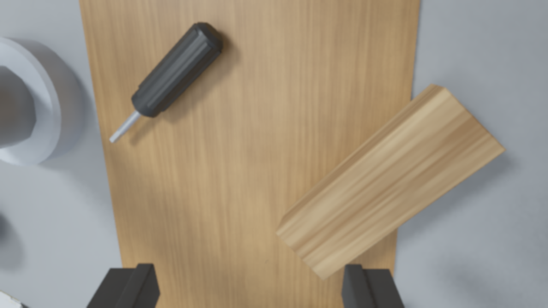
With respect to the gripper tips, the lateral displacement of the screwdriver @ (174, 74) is 49 millimetres left.
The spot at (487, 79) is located 155 millimetres from the end effector's fingertips.
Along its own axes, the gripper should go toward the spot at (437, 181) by 87 millimetres right and 13 millimetres up.
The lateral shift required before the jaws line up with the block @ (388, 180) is 65 millimetres right.
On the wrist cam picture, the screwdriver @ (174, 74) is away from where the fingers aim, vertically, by 53 millimetres up.
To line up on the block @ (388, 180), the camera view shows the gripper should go up.
